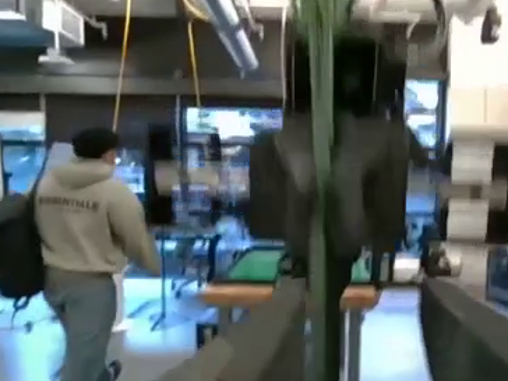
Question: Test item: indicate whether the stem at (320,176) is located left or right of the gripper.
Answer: Left

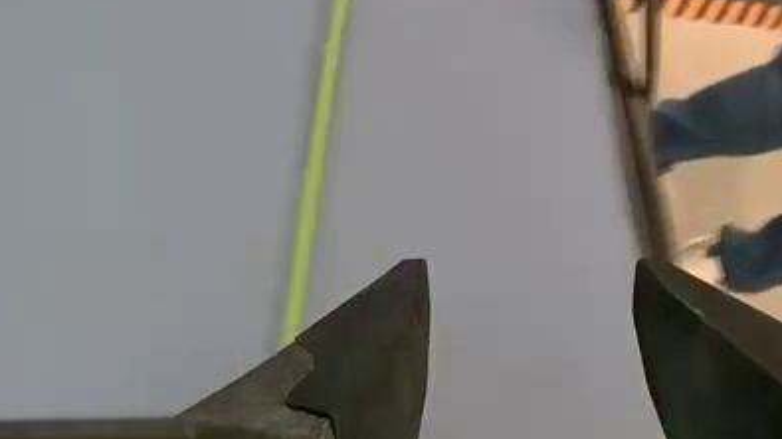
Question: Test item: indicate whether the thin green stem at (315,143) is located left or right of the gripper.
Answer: Left

